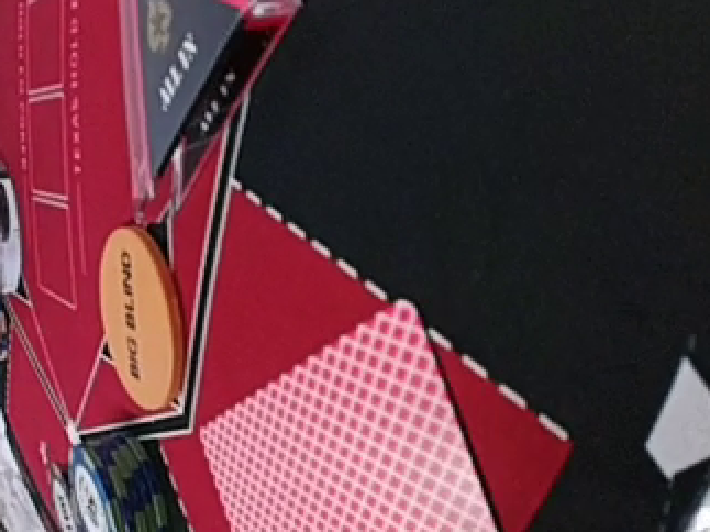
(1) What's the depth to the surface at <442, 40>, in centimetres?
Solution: 10.3 cm.
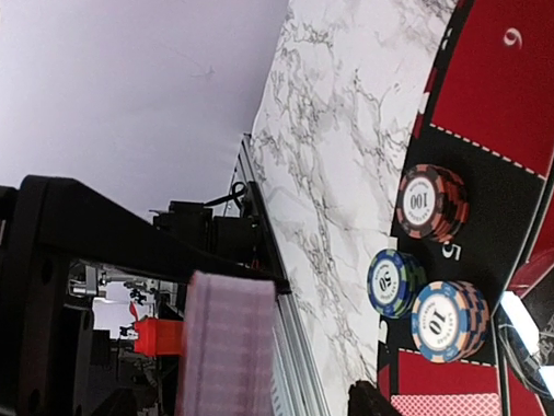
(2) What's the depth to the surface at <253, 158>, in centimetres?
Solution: 58.7 cm.
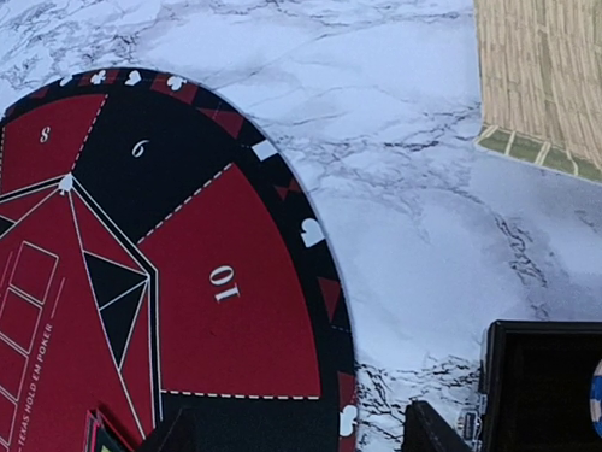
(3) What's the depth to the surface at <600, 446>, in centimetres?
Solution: 13.2 cm.
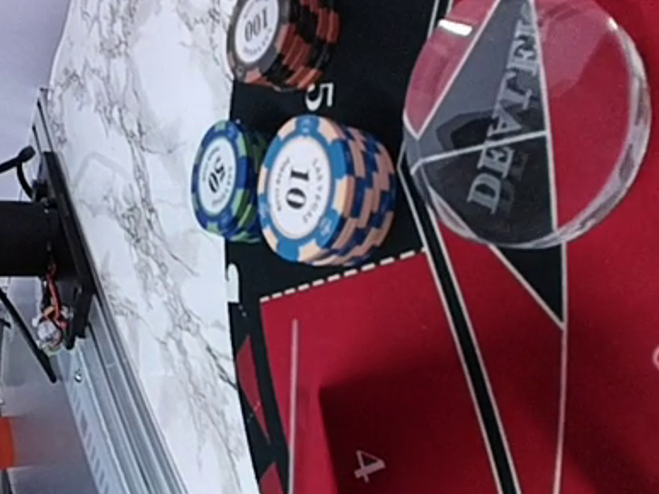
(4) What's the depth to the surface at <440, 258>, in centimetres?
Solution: 14.5 cm.
